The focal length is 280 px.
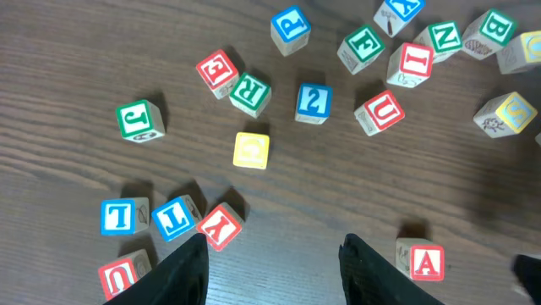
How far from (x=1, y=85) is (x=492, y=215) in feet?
1.72

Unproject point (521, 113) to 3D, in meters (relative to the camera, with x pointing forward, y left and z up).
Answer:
(0.255, -0.234, 0.036)

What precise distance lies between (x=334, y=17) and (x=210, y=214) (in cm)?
24.0

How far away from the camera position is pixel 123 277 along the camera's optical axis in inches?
9.33

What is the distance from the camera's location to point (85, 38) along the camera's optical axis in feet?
0.95

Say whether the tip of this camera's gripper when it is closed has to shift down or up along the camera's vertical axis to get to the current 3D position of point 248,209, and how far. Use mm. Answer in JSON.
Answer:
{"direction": "down", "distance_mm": 23}

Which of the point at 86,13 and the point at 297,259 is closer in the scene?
the point at 297,259

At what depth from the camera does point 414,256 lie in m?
0.24

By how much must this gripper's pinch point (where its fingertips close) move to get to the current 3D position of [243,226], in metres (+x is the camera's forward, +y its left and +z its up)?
(0.177, 0.028, -0.039)

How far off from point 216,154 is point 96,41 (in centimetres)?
17.7

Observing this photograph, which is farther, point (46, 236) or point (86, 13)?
point (86, 13)

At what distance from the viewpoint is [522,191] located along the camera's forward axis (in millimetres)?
279

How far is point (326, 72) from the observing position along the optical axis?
11.35 inches

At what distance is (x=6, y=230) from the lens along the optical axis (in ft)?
0.88

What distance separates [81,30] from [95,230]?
0.686ft

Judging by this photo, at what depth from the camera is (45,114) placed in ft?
0.92

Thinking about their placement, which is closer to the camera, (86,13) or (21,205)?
(21,205)

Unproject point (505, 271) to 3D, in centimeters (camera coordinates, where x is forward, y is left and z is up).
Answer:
(27.1, -23.2, -11.8)

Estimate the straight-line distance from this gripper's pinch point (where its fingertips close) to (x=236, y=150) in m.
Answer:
0.16

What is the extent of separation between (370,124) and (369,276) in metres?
0.21

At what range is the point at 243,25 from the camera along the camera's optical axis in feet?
0.96

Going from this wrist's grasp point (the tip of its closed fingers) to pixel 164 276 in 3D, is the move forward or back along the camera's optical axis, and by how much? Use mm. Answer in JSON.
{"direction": "back", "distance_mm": 30}

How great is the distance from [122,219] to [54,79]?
0.17 meters

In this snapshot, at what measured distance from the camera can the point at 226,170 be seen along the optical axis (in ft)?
0.91

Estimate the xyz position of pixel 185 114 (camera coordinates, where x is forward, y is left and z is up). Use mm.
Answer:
(282, 89, 39)
